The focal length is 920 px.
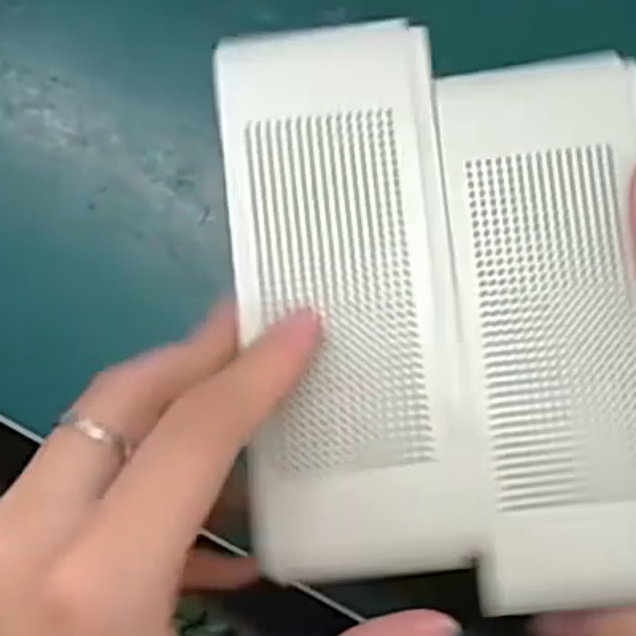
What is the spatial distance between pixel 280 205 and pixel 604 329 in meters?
0.09

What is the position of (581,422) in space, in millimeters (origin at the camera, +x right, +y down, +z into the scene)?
(64, 25, 216)

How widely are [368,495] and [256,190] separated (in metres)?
0.08

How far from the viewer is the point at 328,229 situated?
23.0cm

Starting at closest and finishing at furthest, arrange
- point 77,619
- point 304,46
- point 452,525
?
point 77,619 → point 452,525 → point 304,46

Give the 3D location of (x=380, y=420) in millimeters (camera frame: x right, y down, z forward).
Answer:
(15, 25, 219)

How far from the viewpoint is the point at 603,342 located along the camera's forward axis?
0.716 ft

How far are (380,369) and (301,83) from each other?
2.92 inches

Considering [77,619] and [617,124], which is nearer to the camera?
[77,619]

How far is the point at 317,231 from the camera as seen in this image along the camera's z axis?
23.0 centimetres

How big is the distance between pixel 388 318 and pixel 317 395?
0.03m

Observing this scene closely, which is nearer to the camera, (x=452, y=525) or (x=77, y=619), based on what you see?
(x=77, y=619)

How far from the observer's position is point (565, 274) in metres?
0.22

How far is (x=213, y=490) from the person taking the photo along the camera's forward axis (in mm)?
190

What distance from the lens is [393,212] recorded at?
22.7 centimetres

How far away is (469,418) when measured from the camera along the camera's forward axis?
0.22 meters

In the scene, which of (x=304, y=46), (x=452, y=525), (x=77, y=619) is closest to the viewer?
(x=77, y=619)

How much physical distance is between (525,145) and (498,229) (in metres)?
0.02

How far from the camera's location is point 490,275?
22.5cm

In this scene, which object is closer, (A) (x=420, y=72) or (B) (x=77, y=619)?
(B) (x=77, y=619)

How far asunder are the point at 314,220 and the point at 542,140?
61 millimetres

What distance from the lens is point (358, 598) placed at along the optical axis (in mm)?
309

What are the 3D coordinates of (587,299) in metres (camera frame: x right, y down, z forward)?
(0.067, -0.004, 0.221)
